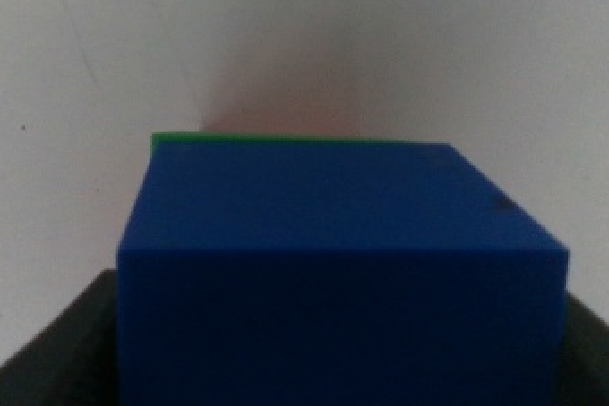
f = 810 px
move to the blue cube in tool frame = right by 0.3 centimeters, up by 2.1 centimeters, back by 1.5 centimeters
